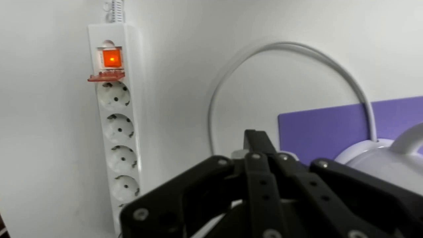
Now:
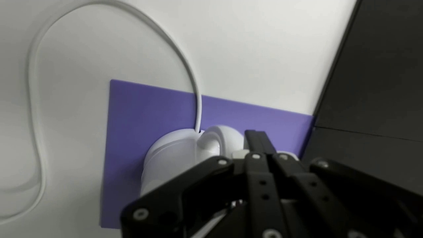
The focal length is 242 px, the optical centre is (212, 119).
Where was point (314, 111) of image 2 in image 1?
out of view
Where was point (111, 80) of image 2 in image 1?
[279, 115]
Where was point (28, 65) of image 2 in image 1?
[209, 123]
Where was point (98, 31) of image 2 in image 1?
[262, 74]
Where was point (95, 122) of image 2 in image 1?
hidden
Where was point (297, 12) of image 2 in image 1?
out of view
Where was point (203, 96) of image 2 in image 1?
[372, 102]
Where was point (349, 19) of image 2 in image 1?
out of view
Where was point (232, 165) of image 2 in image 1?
on the gripper
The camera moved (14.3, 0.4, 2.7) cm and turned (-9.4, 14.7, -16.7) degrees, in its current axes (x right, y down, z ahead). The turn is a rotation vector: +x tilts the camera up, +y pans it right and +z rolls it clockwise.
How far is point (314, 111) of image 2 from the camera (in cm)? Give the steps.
Same point in image 1: out of view, so can't triangulate
Depth ≈ 36.1 cm
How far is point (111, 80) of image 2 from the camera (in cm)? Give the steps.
Same point in image 1: (279, 115)
Lens distortion: small
With the camera's turn undone = (279, 115) rotated by (9.4, -14.7, 16.7) degrees = (220, 86)
Disparity in x = 220 − 111 = 109 px
Pixels from centre = 220 − 212 = 8 px
Depth = (focal length × move right − pixels from centre × move ahead) / disparity = (242 × 14.3 − 8 × 2.7) / 109 = (3460.6 − 21.6) / 109 = 3439 / 109 = 31.6 cm
